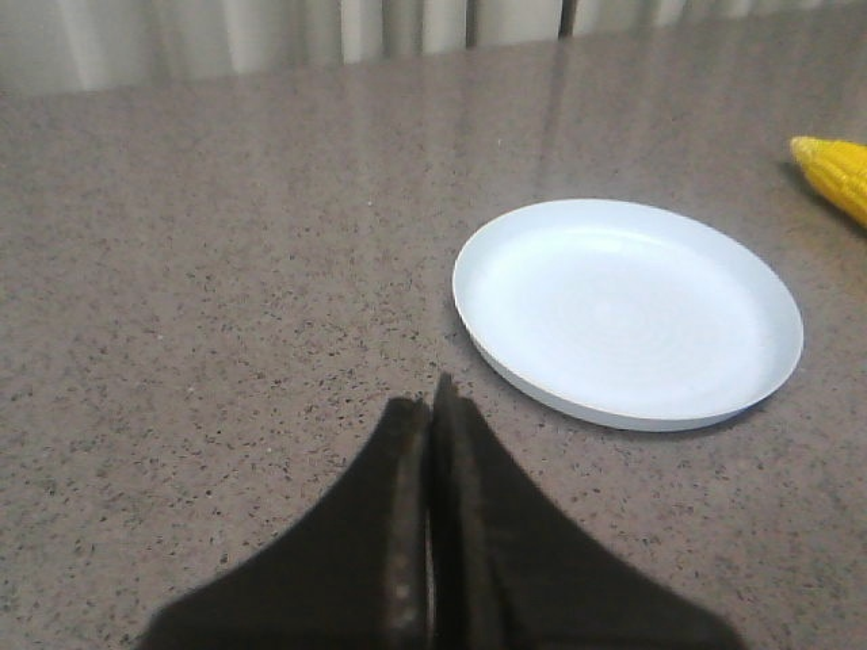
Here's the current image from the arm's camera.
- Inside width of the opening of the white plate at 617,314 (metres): 0.173
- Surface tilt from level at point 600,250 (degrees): 9
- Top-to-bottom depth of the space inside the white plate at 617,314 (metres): 0.018
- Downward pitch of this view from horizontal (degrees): 41
